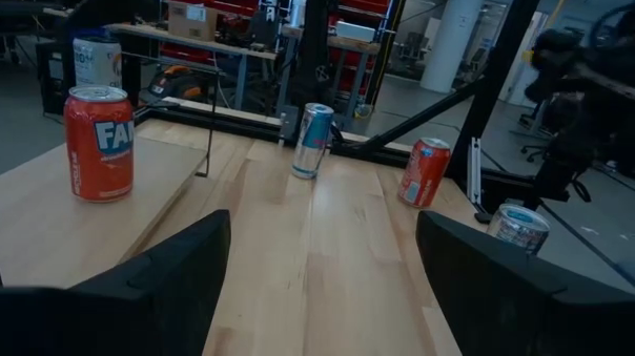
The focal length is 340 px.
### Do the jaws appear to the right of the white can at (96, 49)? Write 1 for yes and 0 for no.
1

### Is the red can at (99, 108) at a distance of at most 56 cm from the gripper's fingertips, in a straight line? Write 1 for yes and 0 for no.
1

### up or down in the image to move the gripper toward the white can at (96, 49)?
up

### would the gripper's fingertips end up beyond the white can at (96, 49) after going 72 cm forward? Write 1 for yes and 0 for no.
1

